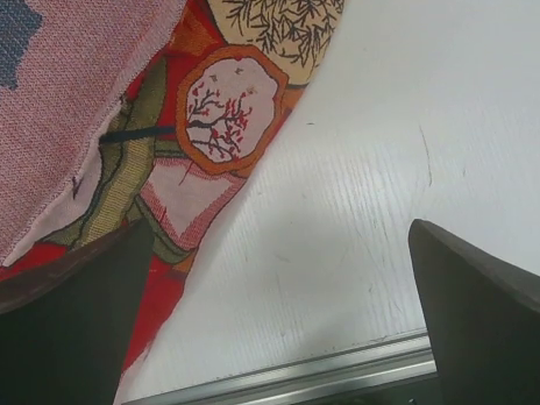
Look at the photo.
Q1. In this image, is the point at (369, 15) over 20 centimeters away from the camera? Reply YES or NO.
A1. YES

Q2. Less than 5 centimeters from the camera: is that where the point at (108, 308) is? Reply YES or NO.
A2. NO

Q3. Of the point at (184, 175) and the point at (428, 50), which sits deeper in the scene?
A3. I think the point at (428, 50).

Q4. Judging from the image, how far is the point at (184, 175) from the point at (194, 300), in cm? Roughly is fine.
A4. Around 12 centimeters, point to point.

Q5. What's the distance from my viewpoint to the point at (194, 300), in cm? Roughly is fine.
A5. Roughly 37 centimeters.

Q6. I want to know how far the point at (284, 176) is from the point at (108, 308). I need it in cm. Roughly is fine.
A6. It's about 26 centimeters.

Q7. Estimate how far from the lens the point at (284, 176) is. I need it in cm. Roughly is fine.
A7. It's roughly 37 centimeters from the lens.

